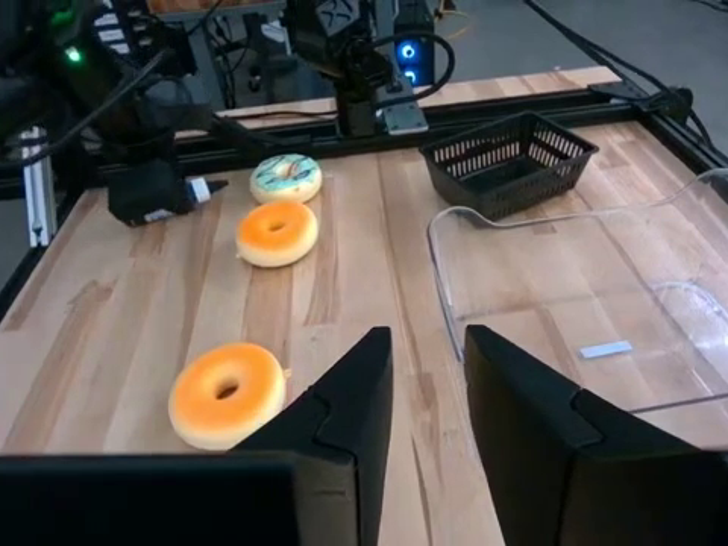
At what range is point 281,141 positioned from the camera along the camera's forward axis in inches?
24.76

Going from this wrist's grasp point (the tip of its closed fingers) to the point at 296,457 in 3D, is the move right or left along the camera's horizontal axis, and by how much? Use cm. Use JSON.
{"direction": "left", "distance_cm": 2.2}

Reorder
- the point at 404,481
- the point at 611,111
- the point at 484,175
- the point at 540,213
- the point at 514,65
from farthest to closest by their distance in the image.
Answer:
the point at 514,65
the point at 611,111
the point at 484,175
the point at 540,213
the point at 404,481

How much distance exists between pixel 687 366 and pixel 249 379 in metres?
0.323

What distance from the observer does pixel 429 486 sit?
1.033ft

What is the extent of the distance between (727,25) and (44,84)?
3.920 m

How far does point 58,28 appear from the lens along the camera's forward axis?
385mm

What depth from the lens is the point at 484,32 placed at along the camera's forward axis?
3264mm

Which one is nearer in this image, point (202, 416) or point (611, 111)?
point (202, 416)

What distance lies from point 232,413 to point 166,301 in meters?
0.179

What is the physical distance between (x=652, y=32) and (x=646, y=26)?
0.373 ft

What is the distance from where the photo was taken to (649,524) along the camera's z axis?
4.2cm

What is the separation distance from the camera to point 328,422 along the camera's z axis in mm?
67

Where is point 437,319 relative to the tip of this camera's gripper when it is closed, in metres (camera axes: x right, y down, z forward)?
(0.046, 0.021, 0.310)

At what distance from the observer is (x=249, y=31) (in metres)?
2.939

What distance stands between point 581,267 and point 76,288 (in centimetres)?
48.7

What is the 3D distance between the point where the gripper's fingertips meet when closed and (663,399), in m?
0.308

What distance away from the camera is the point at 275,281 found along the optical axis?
47.7 centimetres

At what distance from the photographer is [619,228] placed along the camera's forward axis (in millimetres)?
474

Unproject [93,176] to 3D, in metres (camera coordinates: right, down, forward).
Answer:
(-0.341, -0.122, 0.642)

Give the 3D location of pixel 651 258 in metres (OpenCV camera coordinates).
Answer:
(0.265, -0.013, 0.439)

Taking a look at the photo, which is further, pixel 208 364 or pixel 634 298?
pixel 634 298

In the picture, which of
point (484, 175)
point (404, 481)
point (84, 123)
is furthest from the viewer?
point (484, 175)

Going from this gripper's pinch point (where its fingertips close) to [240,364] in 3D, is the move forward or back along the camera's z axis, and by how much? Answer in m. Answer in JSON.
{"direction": "forward", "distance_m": 0.263}

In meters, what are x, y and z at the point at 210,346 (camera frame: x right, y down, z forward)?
(-0.129, 0.062, 0.425)

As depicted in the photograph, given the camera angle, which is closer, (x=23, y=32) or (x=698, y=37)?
(x=23, y=32)
